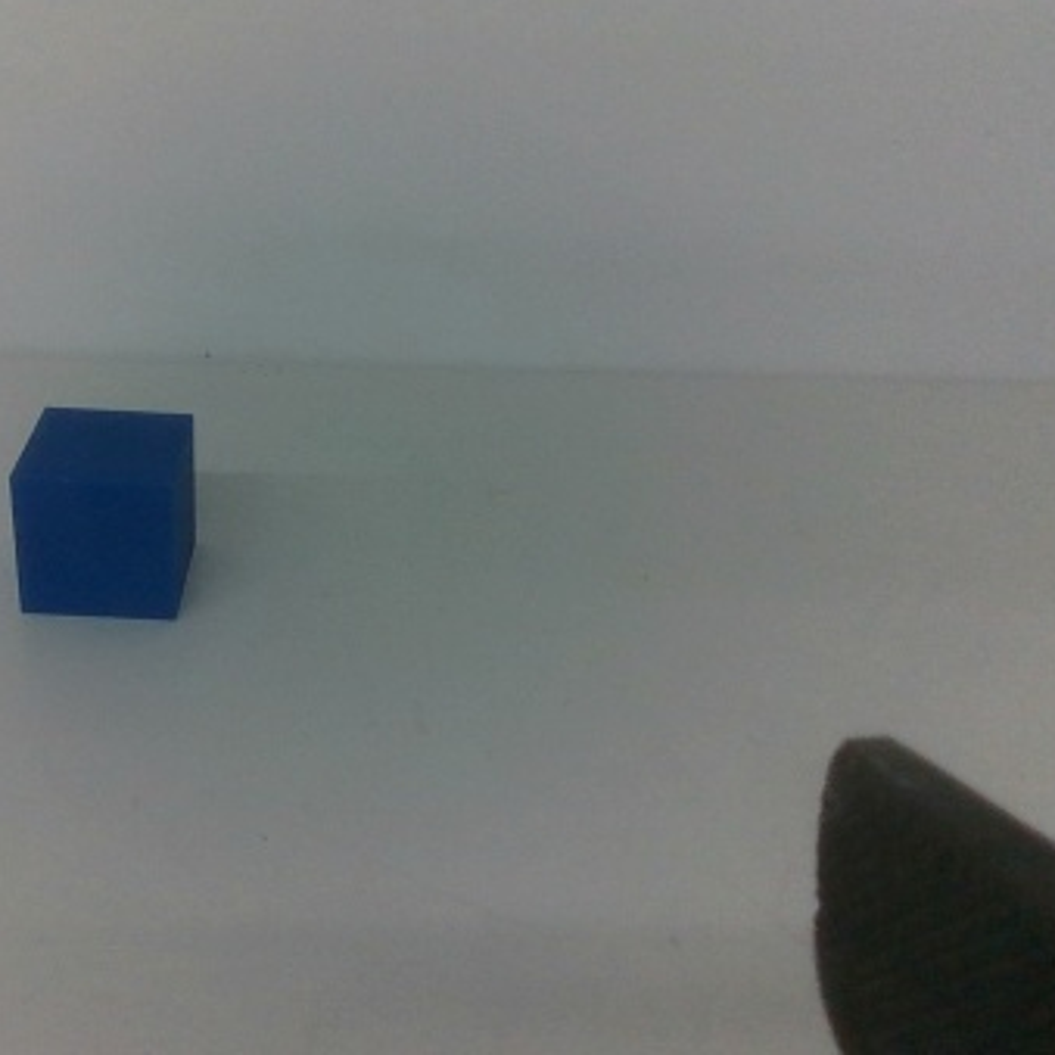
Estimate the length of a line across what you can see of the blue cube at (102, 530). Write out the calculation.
Actual size ≈ 6.8 cm
Opposite edges: (102, 412), (102, 614)
Size in pixels = 614 − 412 = 202 px
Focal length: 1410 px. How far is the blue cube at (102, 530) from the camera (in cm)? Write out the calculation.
Depth = focal length × actual size / size in pixels = 1410 × 6.8 / 202 = 47.5 cm
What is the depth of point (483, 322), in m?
0.635
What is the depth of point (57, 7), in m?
0.564
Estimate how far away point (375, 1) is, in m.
0.565
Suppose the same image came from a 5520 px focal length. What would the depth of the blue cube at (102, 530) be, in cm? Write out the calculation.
Depth = focal length × actual size / size in pixels = 5520 × 6.8 / 202 = 185.8 cm
